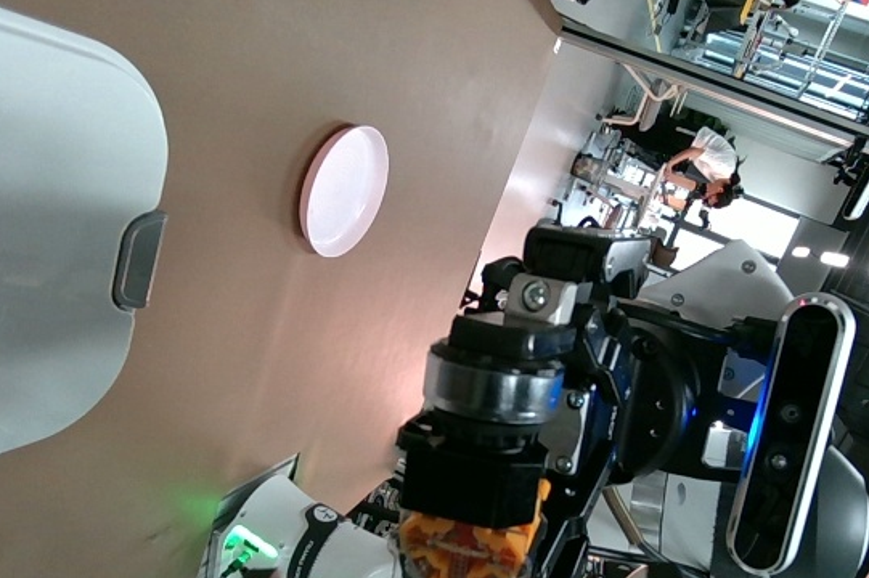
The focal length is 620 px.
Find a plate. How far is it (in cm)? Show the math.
Position in the image: (347, 177)
Opposite edges: (318, 252), (368, 127)
Size in the image = sqrt((368 - 318)^2 + (252 - 127)^2) = 135 px
True size: about 17.9 cm
Depth = focal length * true size / size in the image = 620 * 17.9 / 135 = 82.2 cm
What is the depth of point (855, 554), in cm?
34.6
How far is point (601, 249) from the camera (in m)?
0.237
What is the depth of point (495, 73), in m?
1.153
